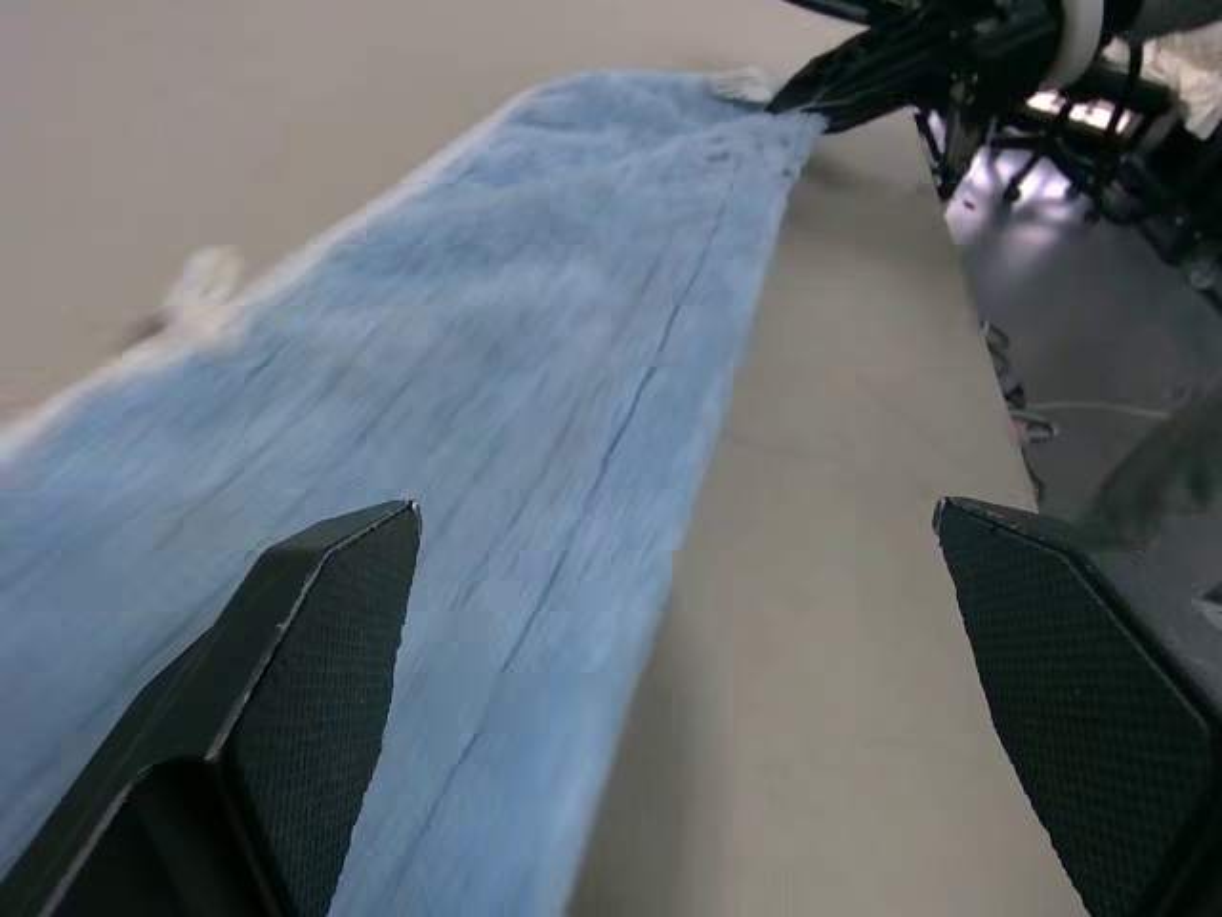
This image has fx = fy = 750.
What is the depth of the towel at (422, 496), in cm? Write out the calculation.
True size: about 12.4 cm
Endpoints: (79, 384), (671, 578)
Size in pixels = sqrt((671 - 79)^2 + (578 - 384)^2) = 623 px
Depth = focal length * true size / size in pixels = 750 * 12.4 / 623 = 14.9 cm
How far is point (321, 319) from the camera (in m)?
0.172
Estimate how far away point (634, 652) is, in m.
0.133
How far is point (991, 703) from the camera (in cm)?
8.8
